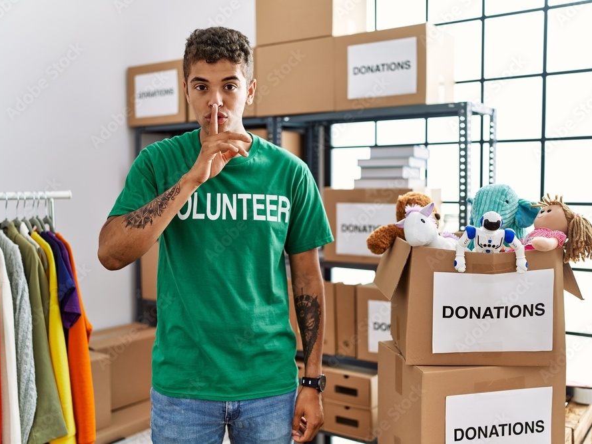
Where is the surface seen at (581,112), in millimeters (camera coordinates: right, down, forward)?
(1251, -482, 2463)

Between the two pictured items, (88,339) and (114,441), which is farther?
(114,441)

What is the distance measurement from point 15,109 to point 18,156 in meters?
0.21

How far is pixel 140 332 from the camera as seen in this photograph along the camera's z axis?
295 centimetres

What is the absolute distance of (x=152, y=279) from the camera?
318 cm

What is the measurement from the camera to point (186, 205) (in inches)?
48.9

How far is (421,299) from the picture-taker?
137cm

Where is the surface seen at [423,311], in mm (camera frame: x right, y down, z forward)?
(310, 219, 1373)

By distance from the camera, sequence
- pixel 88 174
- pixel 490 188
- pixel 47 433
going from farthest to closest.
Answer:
1. pixel 88 174
2. pixel 47 433
3. pixel 490 188

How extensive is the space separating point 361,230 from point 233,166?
117 cm

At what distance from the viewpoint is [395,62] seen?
2.22 metres

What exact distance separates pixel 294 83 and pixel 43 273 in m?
1.33

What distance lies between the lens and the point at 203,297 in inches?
48.3

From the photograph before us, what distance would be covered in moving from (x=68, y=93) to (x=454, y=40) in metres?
1.86

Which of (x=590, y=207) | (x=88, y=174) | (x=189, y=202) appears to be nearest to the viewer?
(x=189, y=202)

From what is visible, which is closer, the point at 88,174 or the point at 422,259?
the point at 422,259

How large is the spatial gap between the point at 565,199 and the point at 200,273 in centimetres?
194

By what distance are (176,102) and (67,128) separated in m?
0.55

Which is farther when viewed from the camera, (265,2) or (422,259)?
(265,2)

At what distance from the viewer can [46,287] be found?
1807mm

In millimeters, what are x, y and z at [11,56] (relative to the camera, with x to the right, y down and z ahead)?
(-1289, -749, 2585)

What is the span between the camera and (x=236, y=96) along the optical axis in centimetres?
127

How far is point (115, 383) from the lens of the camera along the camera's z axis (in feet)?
8.91
